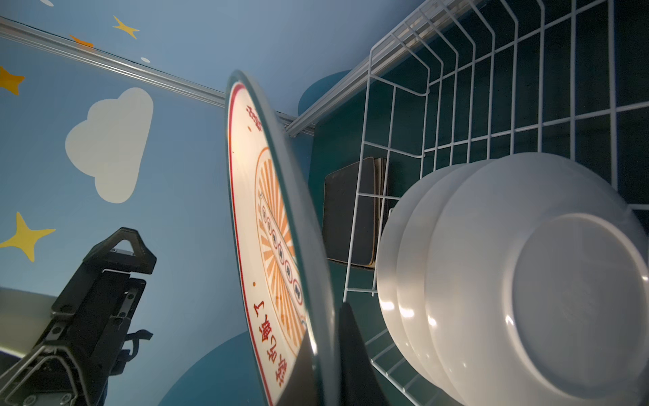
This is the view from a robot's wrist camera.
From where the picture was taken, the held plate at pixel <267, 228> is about seventeen centimetres away.
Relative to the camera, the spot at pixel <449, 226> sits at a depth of sixteen centimetres.
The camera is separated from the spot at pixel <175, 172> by seventy centimetres.
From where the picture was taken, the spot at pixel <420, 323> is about seventeen centimetres away.
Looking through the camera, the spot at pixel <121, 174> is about sixty-four centimetres away.
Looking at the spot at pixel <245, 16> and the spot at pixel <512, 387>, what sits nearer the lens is the spot at pixel <512, 387>.
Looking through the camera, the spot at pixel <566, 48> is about twenty-five centimetres away.
